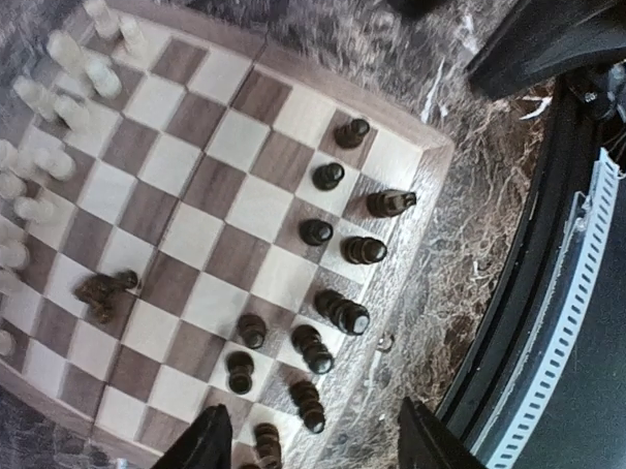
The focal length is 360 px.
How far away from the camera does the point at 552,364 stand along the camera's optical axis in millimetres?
263

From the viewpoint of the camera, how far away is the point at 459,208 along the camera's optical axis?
25.0 cm

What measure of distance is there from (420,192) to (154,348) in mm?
189

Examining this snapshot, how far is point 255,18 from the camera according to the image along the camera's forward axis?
0.746 ft

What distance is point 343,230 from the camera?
0.208m

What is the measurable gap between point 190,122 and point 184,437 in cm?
17.2

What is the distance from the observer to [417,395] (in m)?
0.241

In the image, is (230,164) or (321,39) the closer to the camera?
(230,164)

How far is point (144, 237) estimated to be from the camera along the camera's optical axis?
0.186m

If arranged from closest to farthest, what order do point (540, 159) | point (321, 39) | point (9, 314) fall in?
point (9, 314)
point (321, 39)
point (540, 159)

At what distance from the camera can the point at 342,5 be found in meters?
0.240

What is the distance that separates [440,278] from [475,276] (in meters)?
0.032

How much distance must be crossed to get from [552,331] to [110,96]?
1.283 ft

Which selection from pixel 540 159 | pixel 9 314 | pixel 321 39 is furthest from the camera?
pixel 540 159

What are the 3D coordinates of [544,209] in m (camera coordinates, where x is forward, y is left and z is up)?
(0.267, -0.205, 0.022)

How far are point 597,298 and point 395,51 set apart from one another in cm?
30.7

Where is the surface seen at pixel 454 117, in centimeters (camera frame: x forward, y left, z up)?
(25.3, -11.0, 9.1)

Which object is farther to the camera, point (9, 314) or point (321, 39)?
point (321, 39)

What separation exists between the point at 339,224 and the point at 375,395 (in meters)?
0.127

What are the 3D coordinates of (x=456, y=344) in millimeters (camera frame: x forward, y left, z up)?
(247, -109, -84)

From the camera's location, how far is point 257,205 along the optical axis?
0.199 m

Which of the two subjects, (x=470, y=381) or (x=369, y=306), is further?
(x=470, y=381)

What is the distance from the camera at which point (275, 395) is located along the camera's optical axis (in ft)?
0.650
